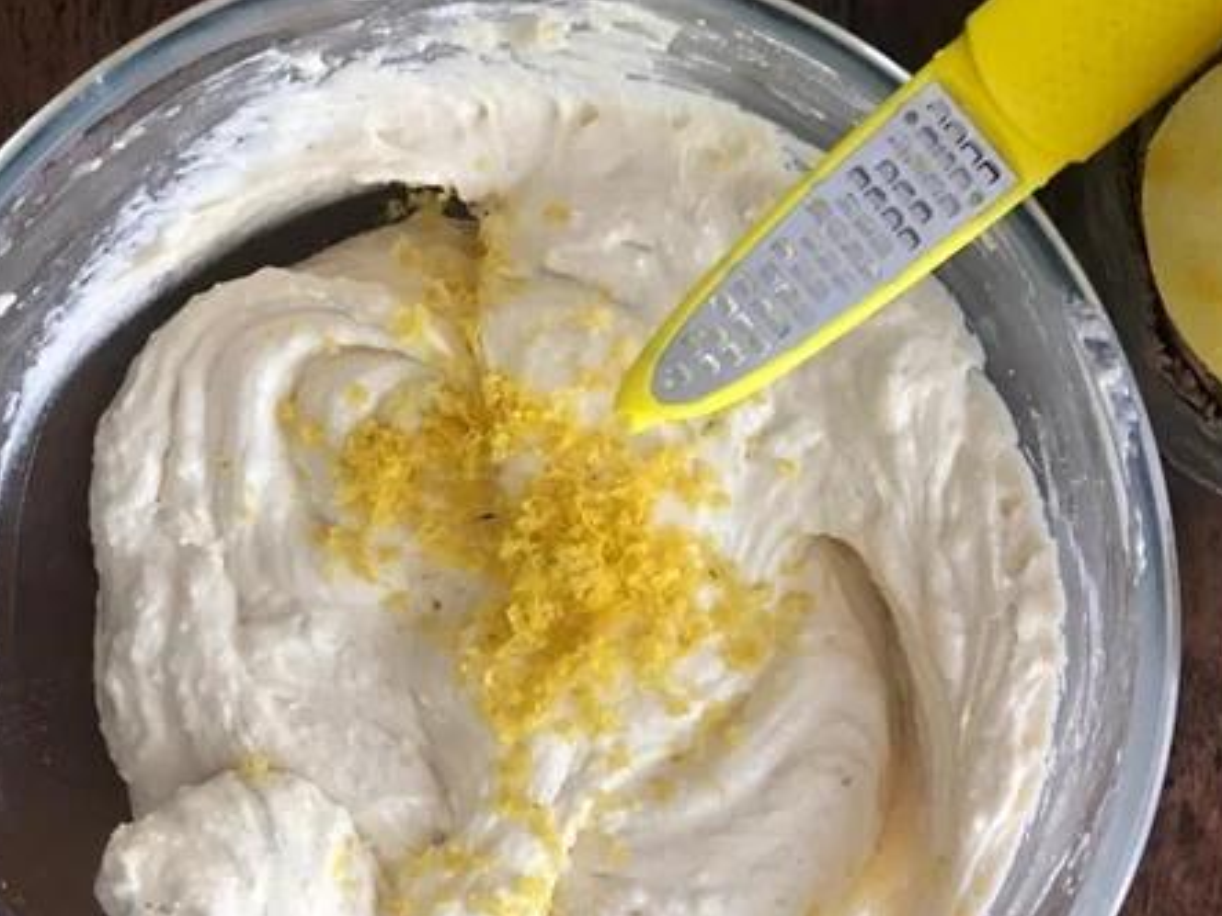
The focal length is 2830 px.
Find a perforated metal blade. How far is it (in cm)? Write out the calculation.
Position in the image: (839, 244)
Edge pixels: (655, 395), (977, 131)
Apparent span = √((977 - 655)² + (395 - 131)²) = 416 px
Physical span ≈ 7.3 cm
Depth = focal length · physical span / apparent span = 2830 · 7.3 / 416 = 49.7 cm
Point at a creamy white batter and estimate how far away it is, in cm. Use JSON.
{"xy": [382, 619], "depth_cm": 52.8}
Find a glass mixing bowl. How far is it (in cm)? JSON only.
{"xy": [39, 779], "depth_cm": 54.4}
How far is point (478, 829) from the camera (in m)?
0.52
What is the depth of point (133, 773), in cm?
53.3
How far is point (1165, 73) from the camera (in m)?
0.51
